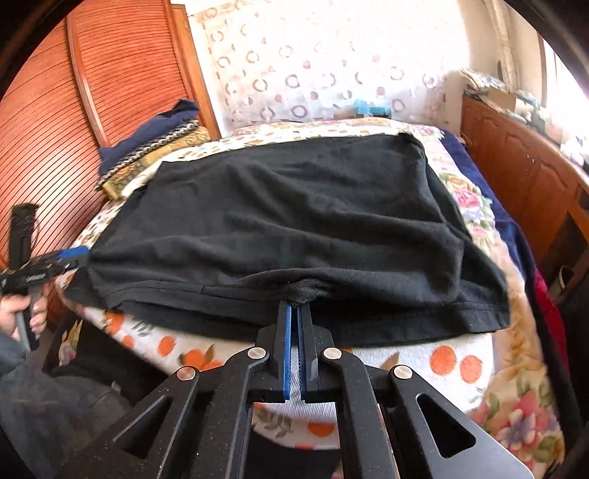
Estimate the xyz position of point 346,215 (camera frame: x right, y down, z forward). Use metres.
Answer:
(0.044, -0.028, 0.184)

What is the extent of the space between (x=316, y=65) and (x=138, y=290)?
2.137 m

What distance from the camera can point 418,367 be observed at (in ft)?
0.358

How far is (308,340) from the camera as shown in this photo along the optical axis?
0.083 metres

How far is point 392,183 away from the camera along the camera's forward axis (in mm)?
211

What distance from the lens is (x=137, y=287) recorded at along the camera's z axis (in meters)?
0.158

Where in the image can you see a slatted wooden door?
(74, 111)

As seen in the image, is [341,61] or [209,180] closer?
[209,180]

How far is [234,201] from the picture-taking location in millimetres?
234

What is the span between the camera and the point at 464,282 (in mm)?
138

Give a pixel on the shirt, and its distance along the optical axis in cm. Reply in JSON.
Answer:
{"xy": [295, 206], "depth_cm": 21.2}

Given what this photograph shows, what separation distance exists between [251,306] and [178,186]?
0.753 feet

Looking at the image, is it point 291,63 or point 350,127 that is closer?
point 350,127

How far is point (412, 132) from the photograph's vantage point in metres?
1.016

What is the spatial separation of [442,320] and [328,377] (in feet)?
0.347

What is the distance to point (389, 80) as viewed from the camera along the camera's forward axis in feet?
4.633

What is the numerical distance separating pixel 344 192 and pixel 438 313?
0.142 m

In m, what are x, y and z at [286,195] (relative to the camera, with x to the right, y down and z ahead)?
(-0.007, -0.052, 0.220)

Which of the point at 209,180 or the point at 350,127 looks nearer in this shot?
the point at 209,180
